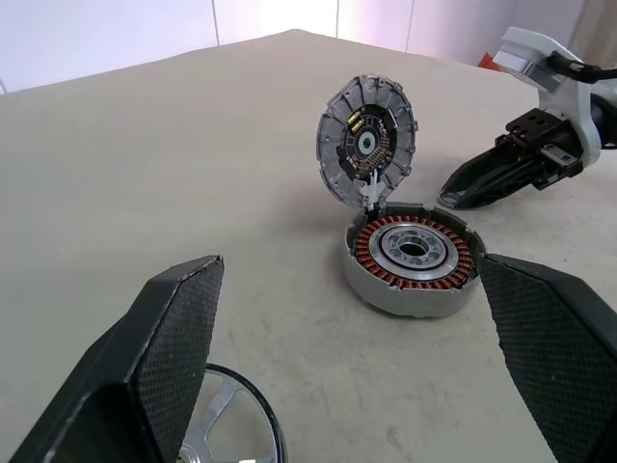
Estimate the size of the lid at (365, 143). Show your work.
Actual size ≈ 8.4 cm
Endpoints: (354, 205), (378, 76)
Size in pixels = sqrt((378 - 354)^2 + (205 - 76)^2) = 131 px
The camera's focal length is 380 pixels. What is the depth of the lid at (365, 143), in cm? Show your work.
Depth = focal length * actual size / size in pixels = 380 * 8.4 / 131 = 24.4 cm
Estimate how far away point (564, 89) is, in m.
0.260
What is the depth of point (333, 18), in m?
0.858
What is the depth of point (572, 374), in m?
0.066
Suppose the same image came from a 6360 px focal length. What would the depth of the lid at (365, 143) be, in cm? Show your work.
Depth = focal length * actual size / size in pixels = 6360 * 8.4 / 131 = 407.8 cm
